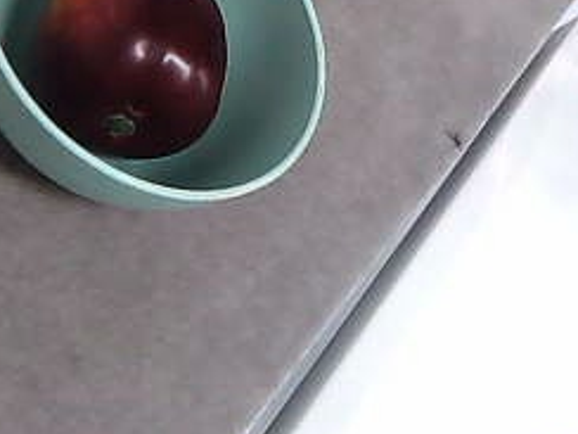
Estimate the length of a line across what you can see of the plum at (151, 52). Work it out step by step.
Actual span: about 5.8 cm
Edge pixels: (41, 52), (226, 52)
Span in pixels = 226 - 41 = 185 px
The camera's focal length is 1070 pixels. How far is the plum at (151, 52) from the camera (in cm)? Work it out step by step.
Distance = focal length * actual span / span in pixels = 1070 * 5.8 / 185 = 33.5 cm
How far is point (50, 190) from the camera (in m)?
0.354
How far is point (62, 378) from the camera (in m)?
0.335
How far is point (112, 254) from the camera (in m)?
0.359
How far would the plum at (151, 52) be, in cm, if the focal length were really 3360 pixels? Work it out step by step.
Distance = focal length * actual span / span in pixels = 3360 * 5.8 / 185 = 105.3 cm
